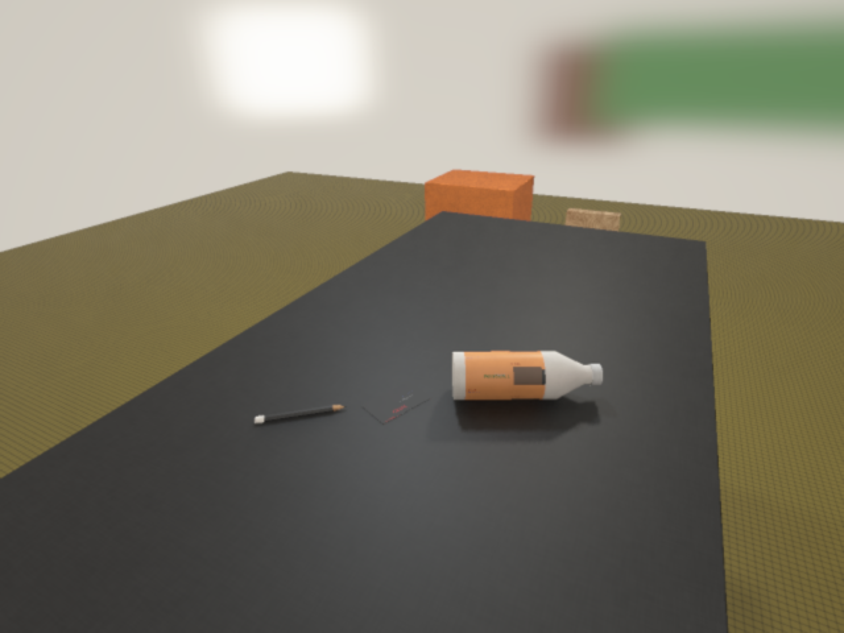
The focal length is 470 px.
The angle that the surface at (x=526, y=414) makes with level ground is 0 degrees.
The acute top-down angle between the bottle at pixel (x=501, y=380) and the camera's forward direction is 89 degrees.
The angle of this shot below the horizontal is 28 degrees.
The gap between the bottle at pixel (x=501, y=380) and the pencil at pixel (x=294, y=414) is 14.9 cm.
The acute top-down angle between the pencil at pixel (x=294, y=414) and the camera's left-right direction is 12 degrees.
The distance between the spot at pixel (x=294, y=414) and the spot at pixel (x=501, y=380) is 28.3 cm.
